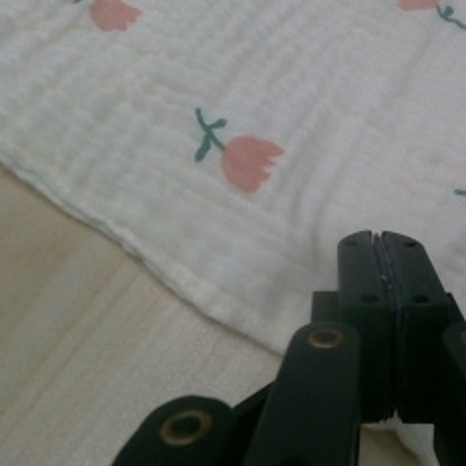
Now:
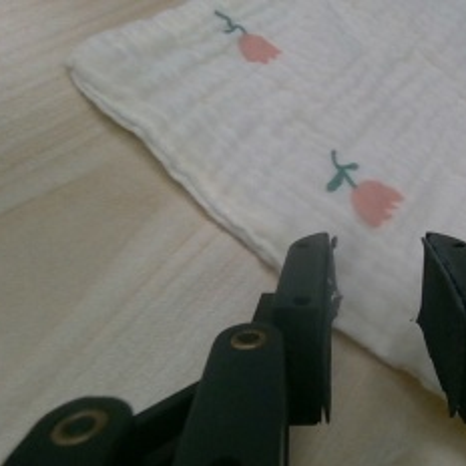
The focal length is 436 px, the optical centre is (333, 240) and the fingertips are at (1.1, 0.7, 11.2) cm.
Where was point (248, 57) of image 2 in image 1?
[102, 26]
